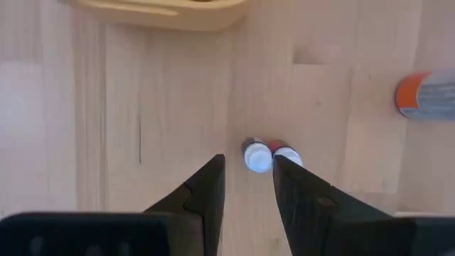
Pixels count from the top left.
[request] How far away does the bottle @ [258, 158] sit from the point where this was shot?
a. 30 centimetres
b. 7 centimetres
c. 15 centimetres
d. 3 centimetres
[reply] c. 15 centimetres
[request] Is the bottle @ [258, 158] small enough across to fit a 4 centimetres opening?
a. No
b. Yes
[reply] b. Yes
